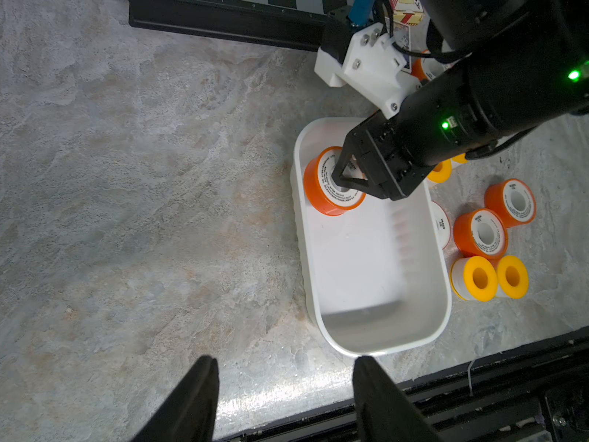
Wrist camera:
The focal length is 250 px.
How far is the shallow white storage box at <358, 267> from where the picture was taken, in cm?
~32.4cm
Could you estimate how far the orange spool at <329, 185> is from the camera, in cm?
~27.8cm
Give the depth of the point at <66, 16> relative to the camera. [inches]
~11.8in
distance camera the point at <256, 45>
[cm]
~36.1cm
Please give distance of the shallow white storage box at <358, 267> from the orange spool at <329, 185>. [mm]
~114mm
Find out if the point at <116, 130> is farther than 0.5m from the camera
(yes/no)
no
